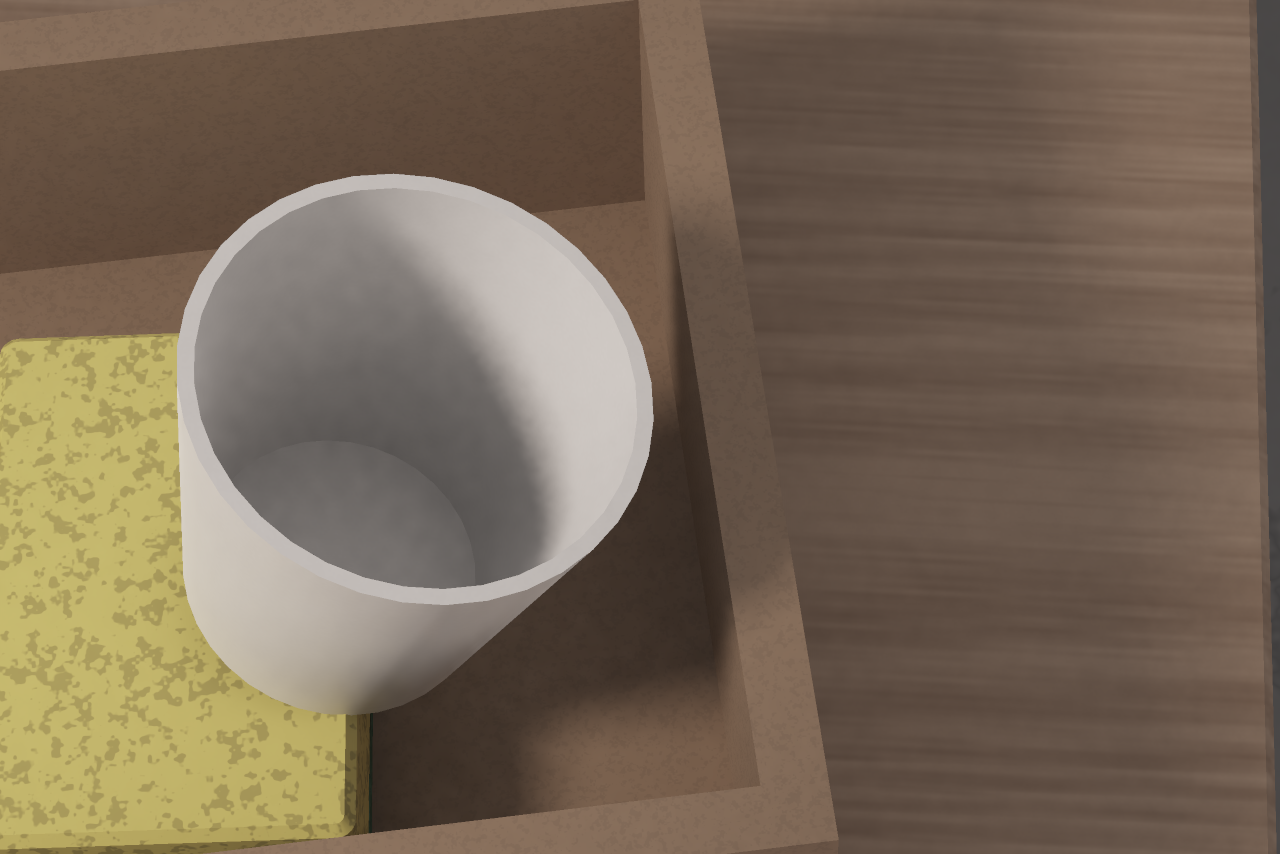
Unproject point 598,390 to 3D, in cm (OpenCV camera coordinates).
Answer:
(-0.8, -0.7, 65.6)

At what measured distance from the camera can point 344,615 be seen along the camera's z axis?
624 mm

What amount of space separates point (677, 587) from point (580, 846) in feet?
0.381

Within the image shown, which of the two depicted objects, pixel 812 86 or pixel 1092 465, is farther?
pixel 812 86

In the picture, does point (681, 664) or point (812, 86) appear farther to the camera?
point (812, 86)

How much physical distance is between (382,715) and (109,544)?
66 millimetres

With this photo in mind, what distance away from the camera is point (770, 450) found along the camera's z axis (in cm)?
67.3

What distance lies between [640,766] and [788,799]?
3.43 inches

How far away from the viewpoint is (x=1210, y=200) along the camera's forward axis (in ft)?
2.592

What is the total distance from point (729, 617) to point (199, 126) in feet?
0.540

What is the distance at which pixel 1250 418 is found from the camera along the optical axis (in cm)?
76.2

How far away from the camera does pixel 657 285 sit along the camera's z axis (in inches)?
30.63

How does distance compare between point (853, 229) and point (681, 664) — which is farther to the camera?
point (853, 229)

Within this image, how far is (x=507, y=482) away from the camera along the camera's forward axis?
0.690 metres

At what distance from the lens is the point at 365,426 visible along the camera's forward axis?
705 millimetres

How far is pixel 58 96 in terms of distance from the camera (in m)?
0.731

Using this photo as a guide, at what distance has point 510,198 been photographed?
782mm

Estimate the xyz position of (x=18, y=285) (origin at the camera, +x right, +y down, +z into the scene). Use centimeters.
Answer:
(-13.5, -3.1, 78.1)

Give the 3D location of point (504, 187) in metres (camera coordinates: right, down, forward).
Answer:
(-0.029, -0.052, 0.778)

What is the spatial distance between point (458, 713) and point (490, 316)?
0.096m

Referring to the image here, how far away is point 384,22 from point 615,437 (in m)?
0.124
